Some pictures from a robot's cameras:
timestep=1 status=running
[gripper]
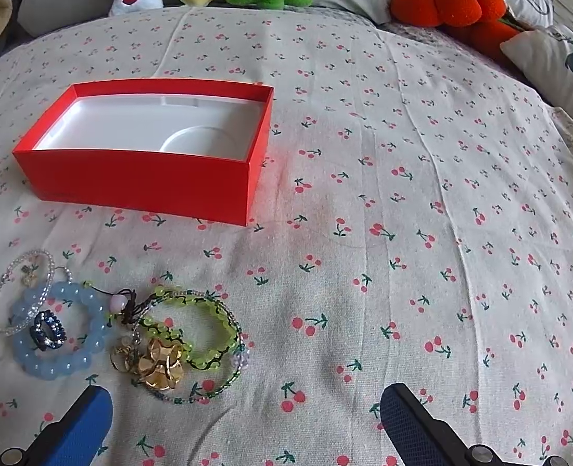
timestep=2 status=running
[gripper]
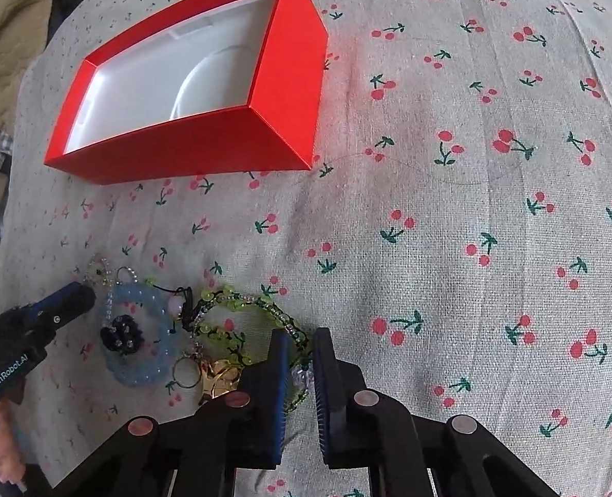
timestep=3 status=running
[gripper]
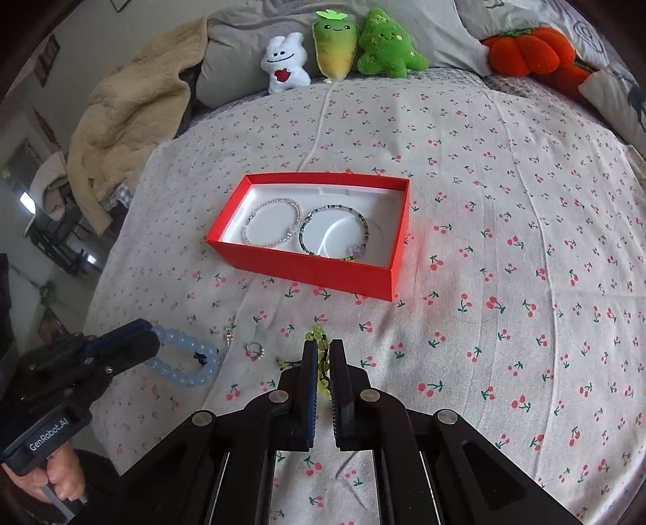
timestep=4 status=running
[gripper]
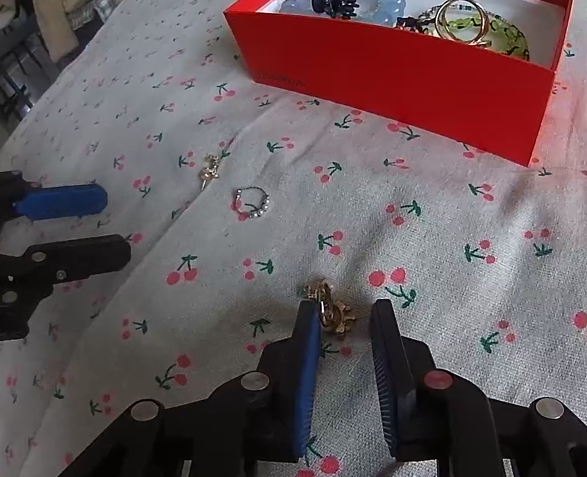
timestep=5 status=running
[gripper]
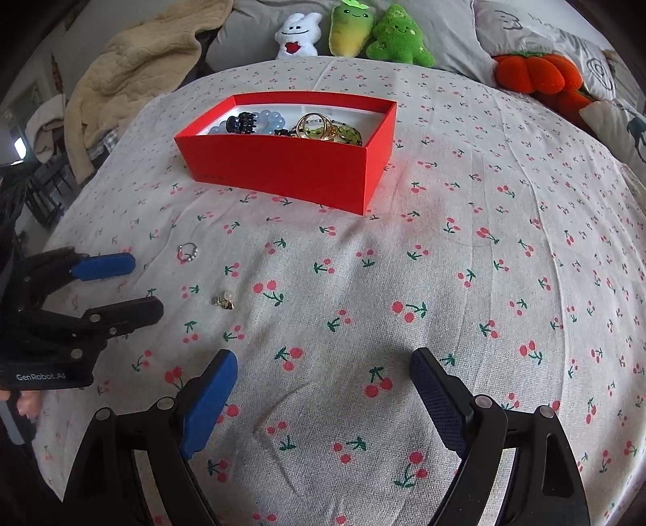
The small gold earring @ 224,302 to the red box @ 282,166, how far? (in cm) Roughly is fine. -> 10cm
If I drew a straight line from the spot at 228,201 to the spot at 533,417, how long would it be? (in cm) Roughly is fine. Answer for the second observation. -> 17cm
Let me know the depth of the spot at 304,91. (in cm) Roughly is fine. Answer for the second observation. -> 13cm
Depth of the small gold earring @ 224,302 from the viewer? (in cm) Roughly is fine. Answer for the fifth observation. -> 14cm
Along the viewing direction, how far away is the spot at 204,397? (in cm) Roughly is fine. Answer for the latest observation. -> 8cm
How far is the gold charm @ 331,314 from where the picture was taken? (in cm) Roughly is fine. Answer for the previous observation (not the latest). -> 13cm
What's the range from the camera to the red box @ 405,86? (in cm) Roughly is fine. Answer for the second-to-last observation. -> 15cm
